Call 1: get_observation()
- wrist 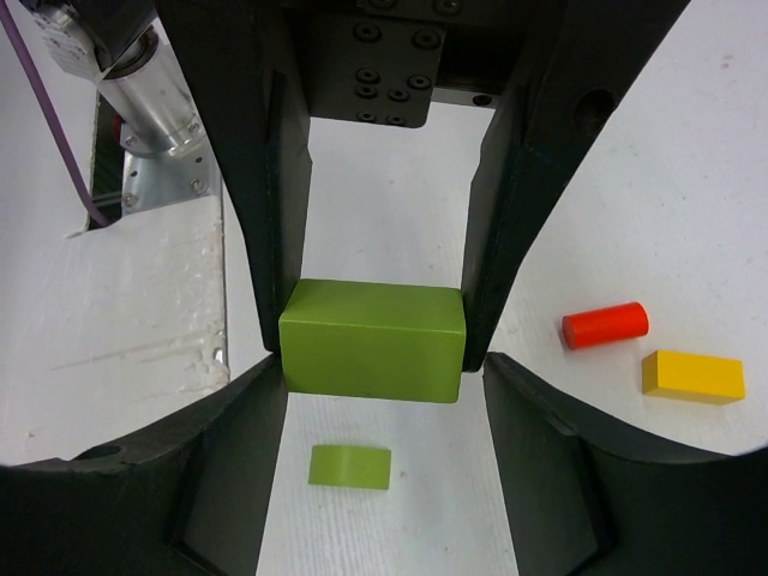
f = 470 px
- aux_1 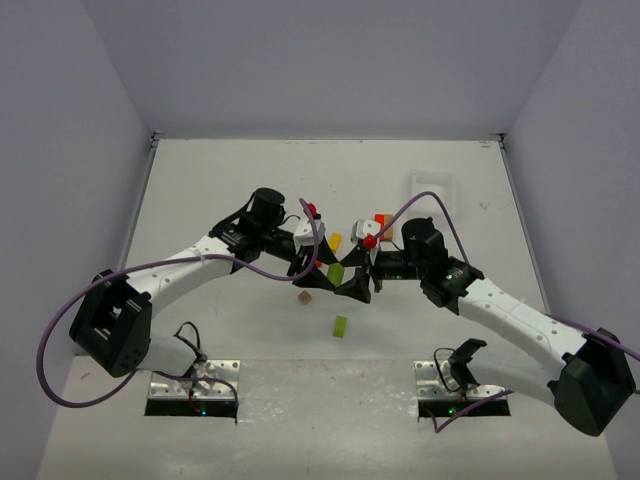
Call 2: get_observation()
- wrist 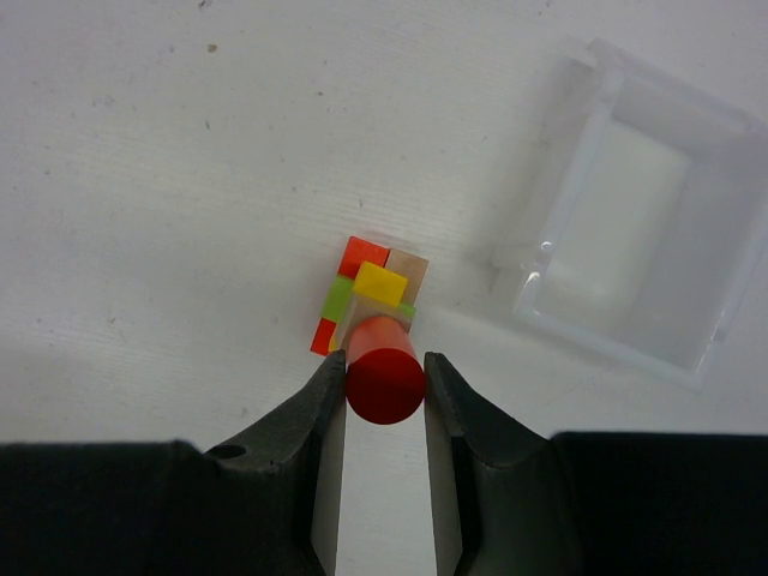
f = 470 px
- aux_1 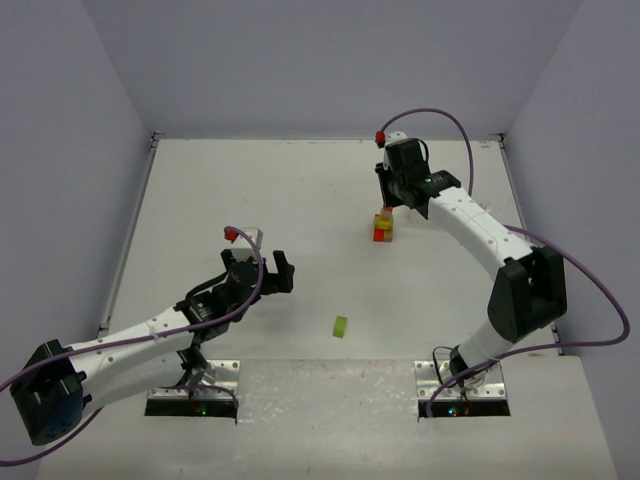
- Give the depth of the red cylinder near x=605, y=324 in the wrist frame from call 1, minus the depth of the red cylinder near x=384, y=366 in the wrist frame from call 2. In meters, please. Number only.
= 0.180
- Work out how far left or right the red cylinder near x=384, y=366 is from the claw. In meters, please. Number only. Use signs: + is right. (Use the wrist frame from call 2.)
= -0.001
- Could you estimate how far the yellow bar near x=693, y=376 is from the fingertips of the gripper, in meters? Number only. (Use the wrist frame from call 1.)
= 0.240
